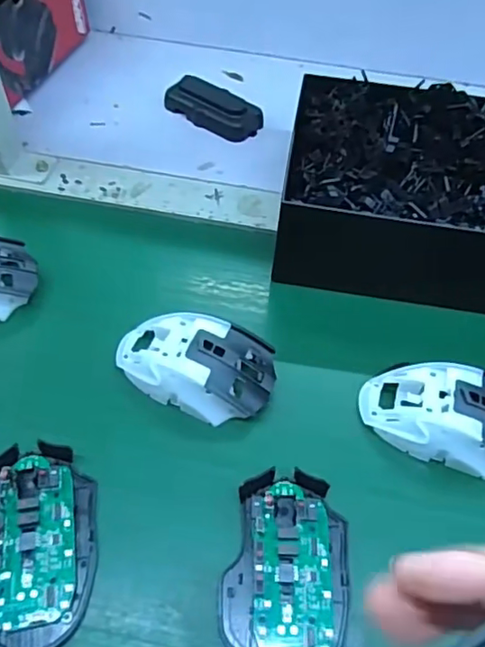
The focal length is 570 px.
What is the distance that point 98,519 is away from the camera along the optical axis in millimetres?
359

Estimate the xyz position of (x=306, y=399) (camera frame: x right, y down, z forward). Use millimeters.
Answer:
(46, 54, 411)

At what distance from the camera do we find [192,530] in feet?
1.18

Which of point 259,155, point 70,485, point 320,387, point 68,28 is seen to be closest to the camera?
point 70,485

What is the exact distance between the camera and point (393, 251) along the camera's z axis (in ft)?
1.47

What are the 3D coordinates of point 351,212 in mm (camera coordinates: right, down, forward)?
(82, -84, 430)

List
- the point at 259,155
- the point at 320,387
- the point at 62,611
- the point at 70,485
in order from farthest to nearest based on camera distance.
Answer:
the point at 259,155 > the point at 320,387 > the point at 70,485 > the point at 62,611

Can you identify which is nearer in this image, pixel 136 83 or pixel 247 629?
pixel 247 629

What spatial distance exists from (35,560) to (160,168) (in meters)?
0.36

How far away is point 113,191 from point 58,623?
0.36 metres

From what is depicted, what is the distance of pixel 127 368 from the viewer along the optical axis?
41.4 cm

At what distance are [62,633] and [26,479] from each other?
90 millimetres

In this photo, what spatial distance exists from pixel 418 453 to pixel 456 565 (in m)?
0.23

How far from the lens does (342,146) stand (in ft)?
1.65

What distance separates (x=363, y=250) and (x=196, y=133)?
24.7 cm

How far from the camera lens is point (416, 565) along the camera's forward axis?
0.553ft

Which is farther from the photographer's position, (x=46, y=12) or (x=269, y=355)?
(x=46, y=12)

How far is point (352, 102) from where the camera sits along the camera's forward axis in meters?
0.51

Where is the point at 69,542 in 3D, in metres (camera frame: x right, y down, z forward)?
(-0.103, 0.130, 0.345)

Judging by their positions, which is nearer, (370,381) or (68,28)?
(370,381)

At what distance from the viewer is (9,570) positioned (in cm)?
33.4

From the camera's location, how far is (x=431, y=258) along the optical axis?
0.45 meters

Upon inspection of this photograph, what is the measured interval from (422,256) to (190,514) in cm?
25.8
